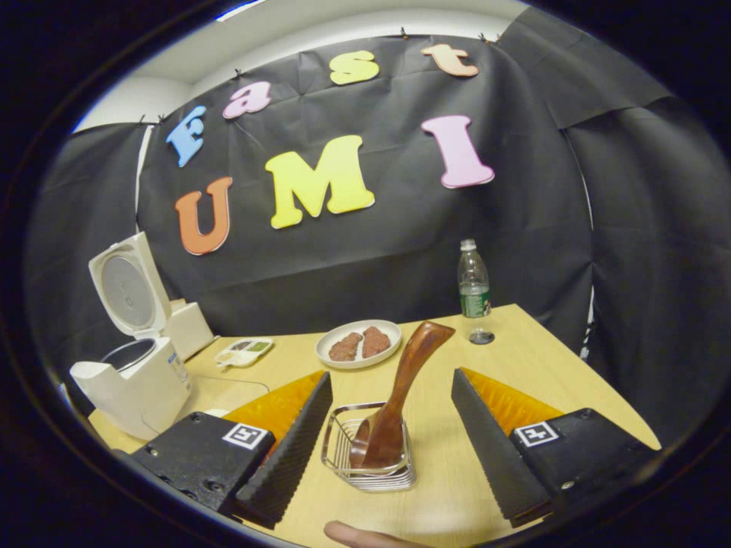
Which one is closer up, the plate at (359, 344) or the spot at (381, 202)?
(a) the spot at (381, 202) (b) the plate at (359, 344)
(b)

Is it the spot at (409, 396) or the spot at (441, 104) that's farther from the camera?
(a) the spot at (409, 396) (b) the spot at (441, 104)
(b)

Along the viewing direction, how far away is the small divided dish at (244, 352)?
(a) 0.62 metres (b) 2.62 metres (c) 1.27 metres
(a)

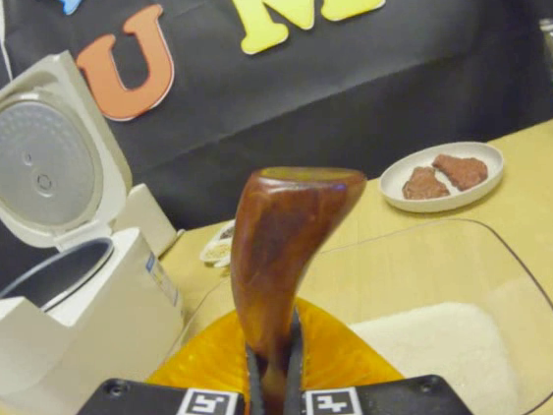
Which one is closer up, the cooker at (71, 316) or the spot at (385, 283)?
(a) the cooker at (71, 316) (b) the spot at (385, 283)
(a)

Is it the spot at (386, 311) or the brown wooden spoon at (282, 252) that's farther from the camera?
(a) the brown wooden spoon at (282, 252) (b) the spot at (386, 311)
(b)

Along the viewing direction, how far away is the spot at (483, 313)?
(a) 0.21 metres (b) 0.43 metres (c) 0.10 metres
(a)

